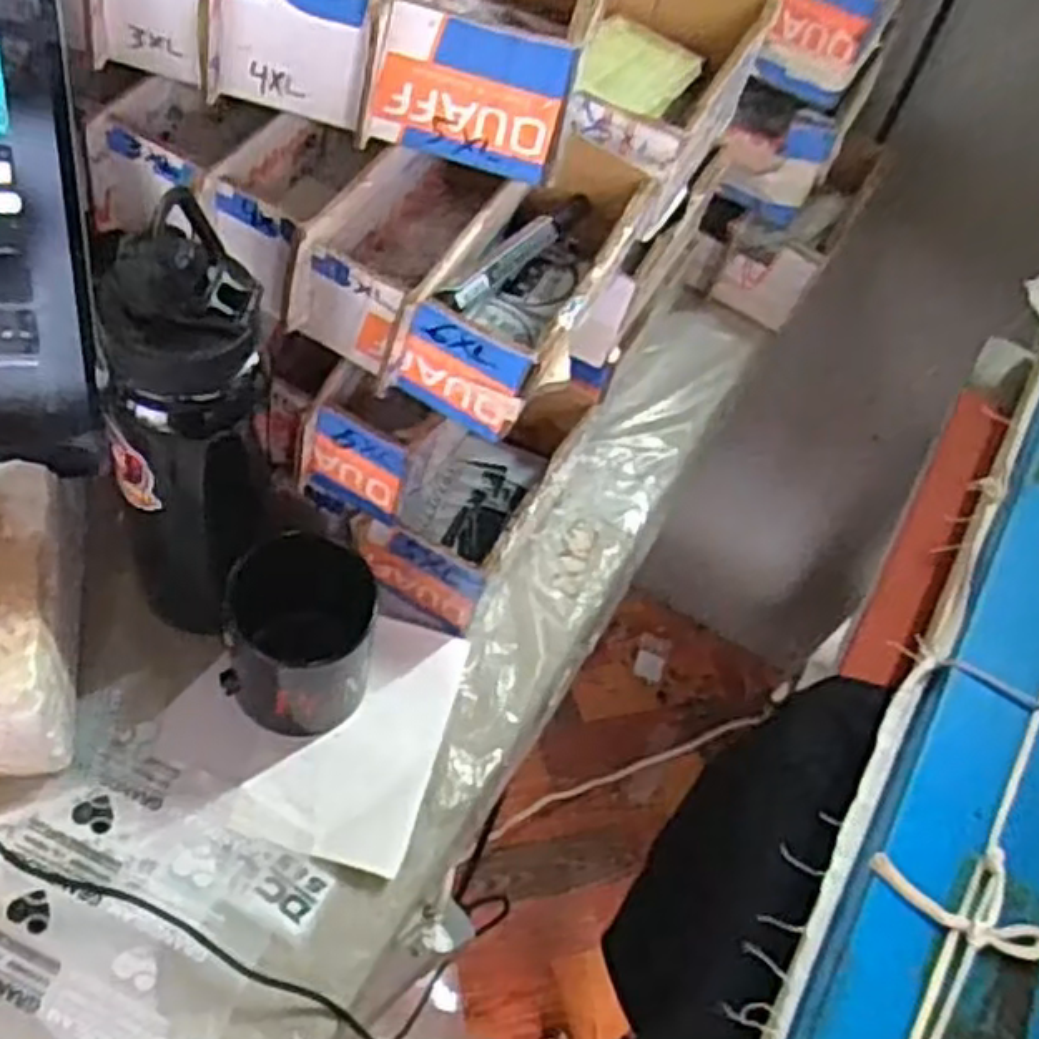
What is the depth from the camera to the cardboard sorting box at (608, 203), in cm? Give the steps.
Opposite edges: (592, 142), (439, 399)
Real size across the view ≈ 15.4 cm
Apparent size = √((592 - 439)² + (399 - 142)²) = 299 px
Focal length ≈ 1080 px
Depth = focal length · real size / apparent size = 1080 · 15.4 / 299 = 55.6 cm
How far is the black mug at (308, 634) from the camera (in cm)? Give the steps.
Opposite edges: (300, 532), (301, 737)
Real size across the view ≈ 11.3 cm
Apparent size = √((301 - 300)² + (737 - 532)²) = 205 px
Depth = focal length · real size / apparent size = 1080 · 11.3 / 205 = 59.5 cm
